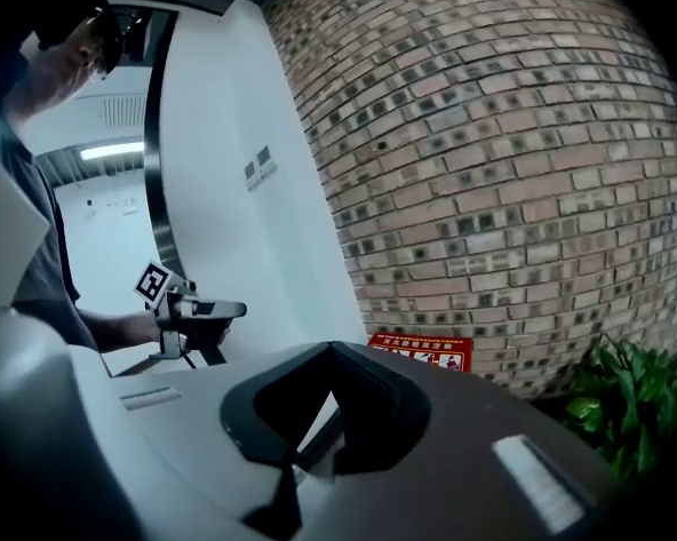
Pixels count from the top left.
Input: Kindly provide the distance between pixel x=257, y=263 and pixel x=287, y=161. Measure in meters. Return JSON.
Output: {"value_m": 0.376}
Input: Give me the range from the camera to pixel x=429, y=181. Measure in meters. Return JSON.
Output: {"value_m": 0.426}
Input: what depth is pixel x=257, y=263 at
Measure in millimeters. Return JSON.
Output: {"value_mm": 581}
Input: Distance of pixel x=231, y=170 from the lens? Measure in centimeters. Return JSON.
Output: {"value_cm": 51.6}
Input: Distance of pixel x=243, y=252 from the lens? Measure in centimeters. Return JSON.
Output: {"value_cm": 54.4}
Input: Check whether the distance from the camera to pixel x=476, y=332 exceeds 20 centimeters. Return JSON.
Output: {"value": true}
